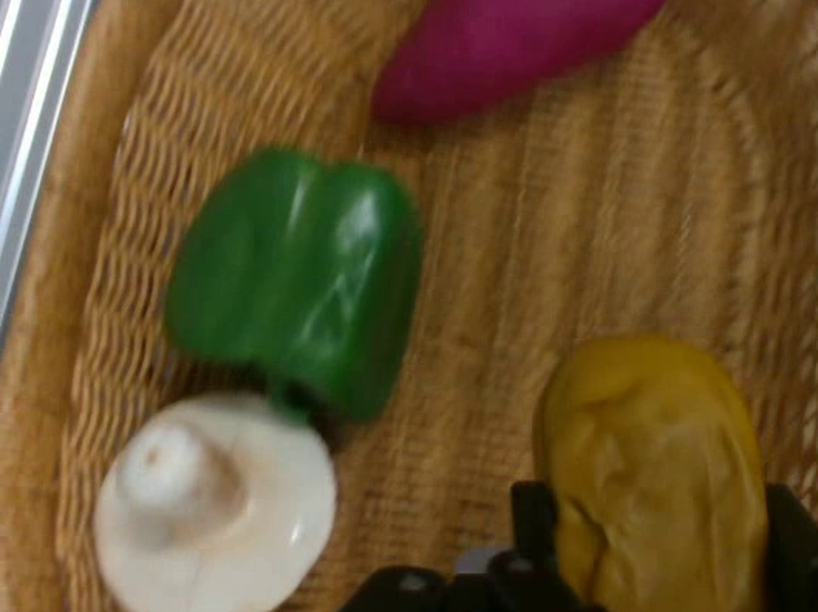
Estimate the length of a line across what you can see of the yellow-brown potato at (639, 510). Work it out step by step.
Actual size ≈ 3.6 cm
Opposite edges: (560, 519), (764, 498)
Apparent size = √((764 − 560)² + (519 − 498)²) = 205 px
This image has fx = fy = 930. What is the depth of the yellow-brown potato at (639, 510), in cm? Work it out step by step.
Depth = focal length × actual size ÷ apparent size = 930 × 3.6 ÷ 205 = 16.3 cm
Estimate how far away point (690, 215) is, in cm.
33.2
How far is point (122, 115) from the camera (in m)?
0.322
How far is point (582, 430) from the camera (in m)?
0.168
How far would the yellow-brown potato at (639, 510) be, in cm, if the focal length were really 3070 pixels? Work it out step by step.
Depth = focal length × actual size ÷ apparent size = 3070 × 3.6 ÷ 205 = 53.9 cm
